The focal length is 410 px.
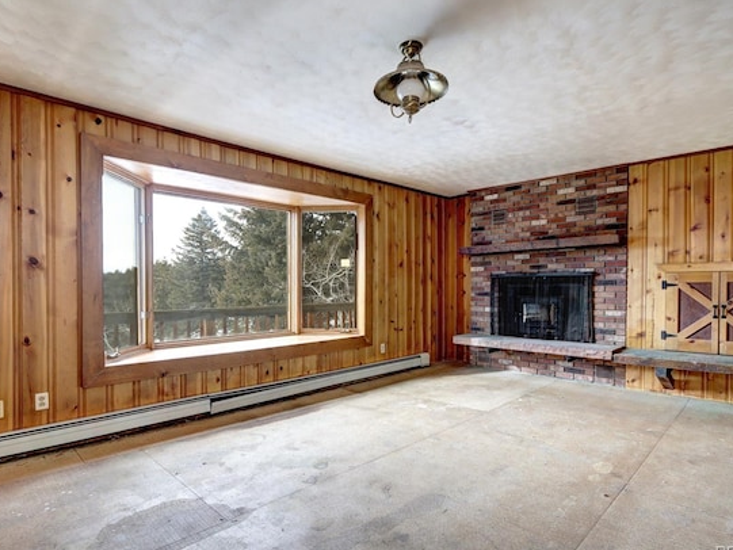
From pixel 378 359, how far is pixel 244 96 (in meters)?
3.40

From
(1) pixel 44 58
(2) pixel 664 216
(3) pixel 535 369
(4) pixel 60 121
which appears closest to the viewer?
(1) pixel 44 58

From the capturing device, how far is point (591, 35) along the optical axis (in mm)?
2165

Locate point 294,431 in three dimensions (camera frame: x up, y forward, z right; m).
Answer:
(-1.22, 3.22, -0.56)

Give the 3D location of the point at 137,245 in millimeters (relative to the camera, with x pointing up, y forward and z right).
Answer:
(261, 3714, -2055)

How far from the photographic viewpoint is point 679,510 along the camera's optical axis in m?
2.08

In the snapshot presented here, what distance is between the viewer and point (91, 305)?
3022mm

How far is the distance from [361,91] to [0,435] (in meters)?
3.26

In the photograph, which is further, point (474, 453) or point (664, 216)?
point (664, 216)

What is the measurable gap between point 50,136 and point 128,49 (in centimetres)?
111

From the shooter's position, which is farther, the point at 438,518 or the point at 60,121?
the point at 60,121

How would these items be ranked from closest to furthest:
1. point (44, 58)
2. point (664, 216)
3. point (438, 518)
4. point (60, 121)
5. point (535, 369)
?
point (438, 518) → point (44, 58) → point (60, 121) → point (664, 216) → point (535, 369)

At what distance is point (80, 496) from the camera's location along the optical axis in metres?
2.25

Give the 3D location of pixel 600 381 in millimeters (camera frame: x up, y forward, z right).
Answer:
(-1220, 4691, 2689)

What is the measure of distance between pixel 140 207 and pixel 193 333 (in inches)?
51.0

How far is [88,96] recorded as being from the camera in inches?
113

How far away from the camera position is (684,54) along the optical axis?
7.61 feet

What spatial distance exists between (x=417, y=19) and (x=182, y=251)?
120 inches

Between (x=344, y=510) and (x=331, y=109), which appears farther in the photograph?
(x=331, y=109)

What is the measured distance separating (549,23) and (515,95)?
2.62ft

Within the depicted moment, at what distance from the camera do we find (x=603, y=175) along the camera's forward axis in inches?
186

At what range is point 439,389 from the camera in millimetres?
4438

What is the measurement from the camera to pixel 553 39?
2208 mm
